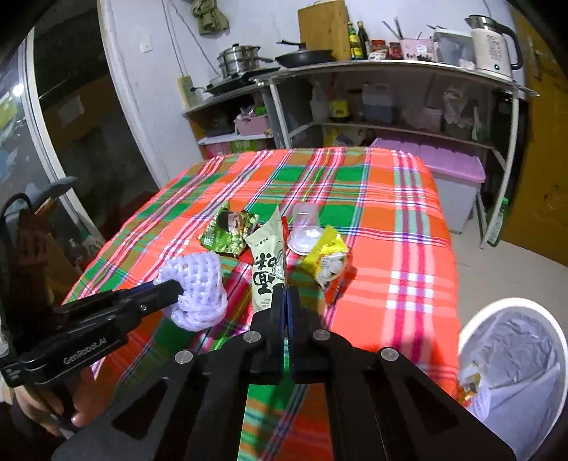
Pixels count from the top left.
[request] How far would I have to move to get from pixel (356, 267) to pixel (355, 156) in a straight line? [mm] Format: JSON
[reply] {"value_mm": 260}
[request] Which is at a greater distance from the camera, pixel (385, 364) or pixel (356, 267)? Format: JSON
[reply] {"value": "pixel (356, 267)"}
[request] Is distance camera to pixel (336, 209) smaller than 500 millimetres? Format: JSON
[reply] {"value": true}
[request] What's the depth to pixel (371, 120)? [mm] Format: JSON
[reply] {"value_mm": 941}
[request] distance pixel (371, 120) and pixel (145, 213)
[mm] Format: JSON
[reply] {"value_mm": 1075}
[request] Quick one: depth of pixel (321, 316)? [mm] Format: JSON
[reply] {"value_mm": 171}
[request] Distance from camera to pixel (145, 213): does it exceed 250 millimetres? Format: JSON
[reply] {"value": true}
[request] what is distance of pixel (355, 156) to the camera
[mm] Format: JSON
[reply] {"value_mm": 373}
